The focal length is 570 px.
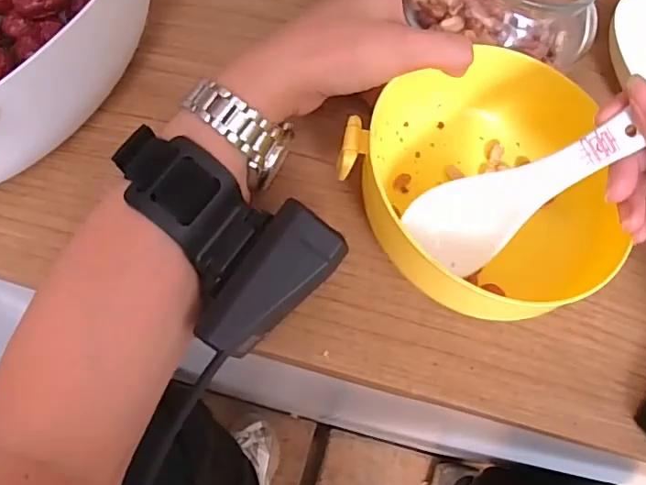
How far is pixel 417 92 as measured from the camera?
0.288 metres

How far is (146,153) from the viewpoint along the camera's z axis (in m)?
0.221

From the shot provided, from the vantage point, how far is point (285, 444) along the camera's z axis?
3.074 feet

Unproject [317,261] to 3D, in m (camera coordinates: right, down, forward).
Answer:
(-0.002, 0.008, 0.231)

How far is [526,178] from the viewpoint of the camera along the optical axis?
230mm

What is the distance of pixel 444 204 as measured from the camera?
24.7 cm

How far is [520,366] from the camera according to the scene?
26.2cm

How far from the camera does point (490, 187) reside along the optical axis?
0.781 ft

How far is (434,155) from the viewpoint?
11.54 inches

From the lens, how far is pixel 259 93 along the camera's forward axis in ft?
0.735

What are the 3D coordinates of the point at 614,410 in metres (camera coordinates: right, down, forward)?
(0.154, 0.081, 0.258)
